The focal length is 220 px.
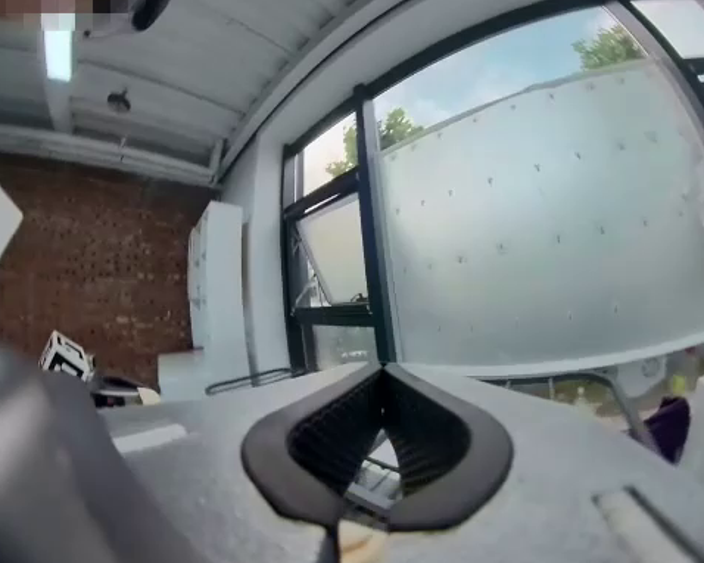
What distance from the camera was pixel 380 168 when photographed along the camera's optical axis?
1203mm

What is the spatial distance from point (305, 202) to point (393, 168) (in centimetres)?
74.9

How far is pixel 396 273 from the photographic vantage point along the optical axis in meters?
1.160

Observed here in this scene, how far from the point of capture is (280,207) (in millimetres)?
1784

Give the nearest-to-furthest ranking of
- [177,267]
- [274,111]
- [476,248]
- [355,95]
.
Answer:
[476,248] < [355,95] < [274,111] < [177,267]

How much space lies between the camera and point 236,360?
4.816ft

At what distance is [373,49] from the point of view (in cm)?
89.4

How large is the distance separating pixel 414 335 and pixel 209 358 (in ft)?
4.525

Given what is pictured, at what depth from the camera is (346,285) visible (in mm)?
1560

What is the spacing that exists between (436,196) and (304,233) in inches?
45.76

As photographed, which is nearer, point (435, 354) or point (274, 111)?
point (435, 354)

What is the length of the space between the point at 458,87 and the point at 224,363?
2181 mm

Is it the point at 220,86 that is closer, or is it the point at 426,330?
the point at 426,330

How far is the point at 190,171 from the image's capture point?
1.831 metres

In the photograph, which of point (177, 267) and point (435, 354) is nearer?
point (435, 354)

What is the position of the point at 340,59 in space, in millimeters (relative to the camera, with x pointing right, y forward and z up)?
(-117, 968, 1317)

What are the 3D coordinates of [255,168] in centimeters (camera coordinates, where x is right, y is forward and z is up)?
(-80.8, 163.1, 88.7)

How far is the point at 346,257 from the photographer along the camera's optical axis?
1.527 meters

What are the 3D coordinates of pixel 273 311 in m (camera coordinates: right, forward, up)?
(-0.601, 1.700, -0.235)

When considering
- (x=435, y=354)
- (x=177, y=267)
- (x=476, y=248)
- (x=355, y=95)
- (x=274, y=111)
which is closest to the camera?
(x=476, y=248)

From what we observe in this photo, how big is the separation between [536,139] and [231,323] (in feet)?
6.551

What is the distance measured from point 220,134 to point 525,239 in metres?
2.725

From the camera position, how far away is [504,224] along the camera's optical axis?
0.764m
